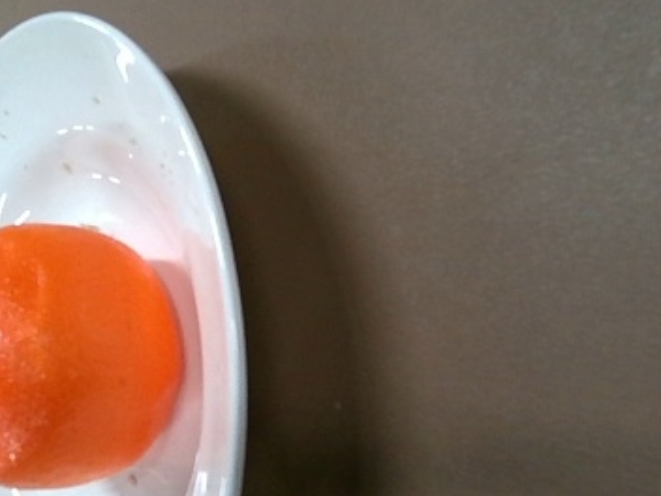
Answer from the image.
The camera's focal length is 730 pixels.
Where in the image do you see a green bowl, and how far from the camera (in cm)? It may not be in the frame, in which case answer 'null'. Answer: null
More than 8 cm between the camera and the surface at <340, 132>? True or false? Answer: True
Which of these is closer to the viewer: the plate at <66, 119> or the surface at <38, 468>? It may not be in the frame, in which case answer 'null'. Answer: The surface at <38, 468>
At which pixel can you see the orange, and how far away, in cm? It may not be in the frame, in which case answer 'null'. Answer: <55, 356>, 16.4 cm
